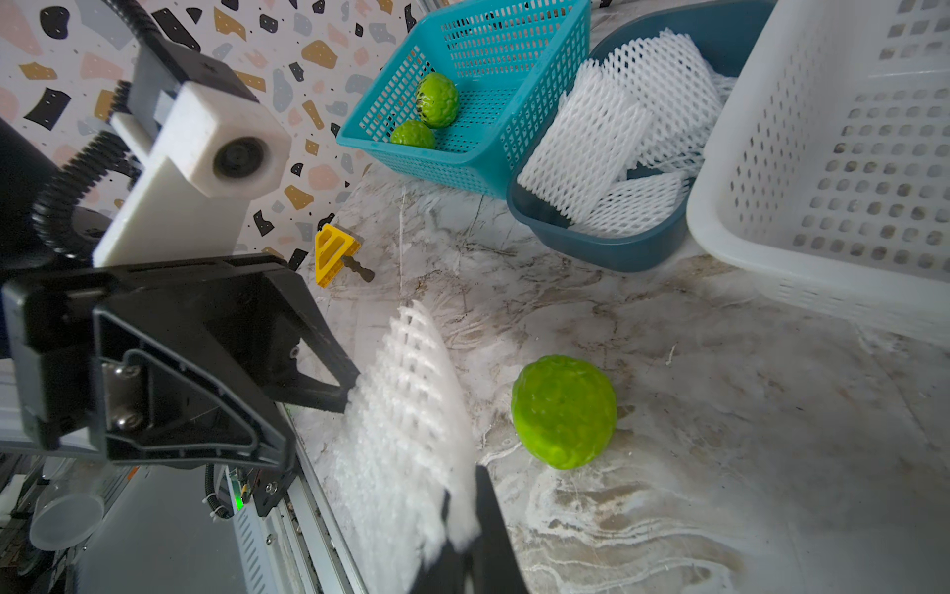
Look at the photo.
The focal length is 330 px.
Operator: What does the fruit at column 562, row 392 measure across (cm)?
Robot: 7.1 cm wide.
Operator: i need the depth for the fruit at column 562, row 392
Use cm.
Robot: 22.0 cm or so.
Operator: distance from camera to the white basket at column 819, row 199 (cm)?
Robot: It's roughly 24.3 cm from the lens.
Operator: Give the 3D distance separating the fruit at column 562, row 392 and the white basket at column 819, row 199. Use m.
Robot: ~0.232 m
